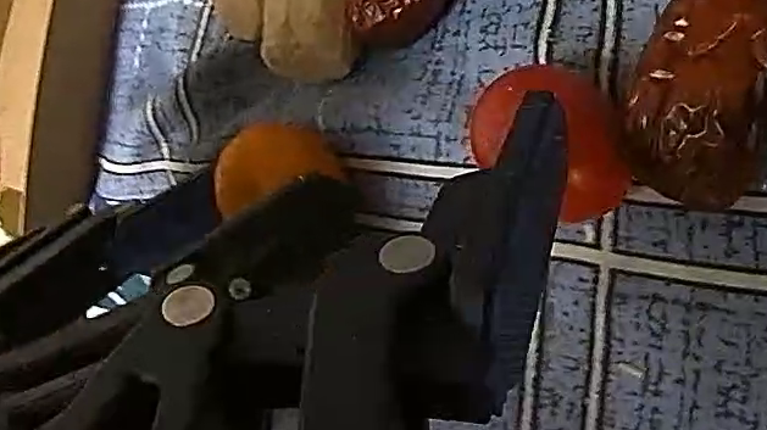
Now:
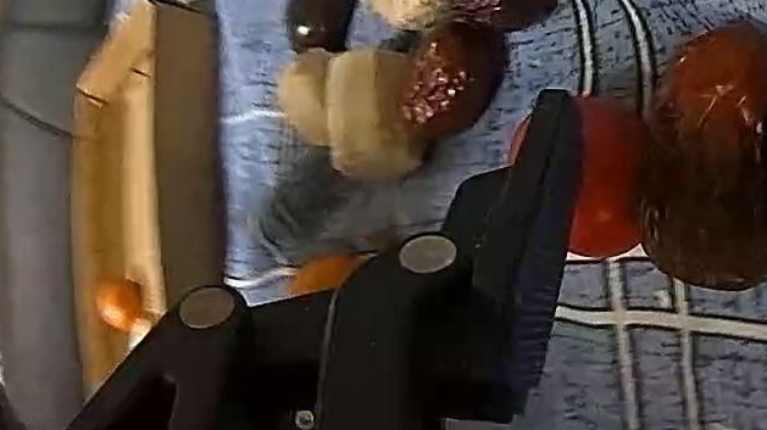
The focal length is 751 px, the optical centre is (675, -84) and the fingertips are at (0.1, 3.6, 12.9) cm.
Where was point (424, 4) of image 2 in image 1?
out of view
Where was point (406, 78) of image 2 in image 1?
out of view
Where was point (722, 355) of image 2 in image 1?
[641, 294]
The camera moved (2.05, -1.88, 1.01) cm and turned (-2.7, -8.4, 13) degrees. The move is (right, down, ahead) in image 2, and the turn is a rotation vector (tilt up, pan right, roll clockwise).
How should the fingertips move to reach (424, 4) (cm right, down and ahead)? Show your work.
In image 1: out of view, so can't triangulate
Depth ~ 18.2 cm
Right of the camera ~ -6.4 cm
Down from the camera ~ 2.2 cm
From the fingertips = (right, down, depth) - fingertips = (-6.4, 2.2, 18.2) - (0.1, 3.6, 12.9) = (-6.5, -1.4, 5.3) cm
Is that point where the fingertips would close? no
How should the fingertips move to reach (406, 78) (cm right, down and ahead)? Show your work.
In image 1: out of view, so can't triangulate
Depth ~ 18.1 cm
Right of the camera ~ -6.9 cm
Down from the camera ~ 4.2 cm
From the fingertips = (right, down, depth) - fingertips = (-6.9, 4.2, 18.1) - (0.1, 3.6, 12.9) = (-7.0, 0.6, 5.2) cm
Is that point where the fingertips would close? no
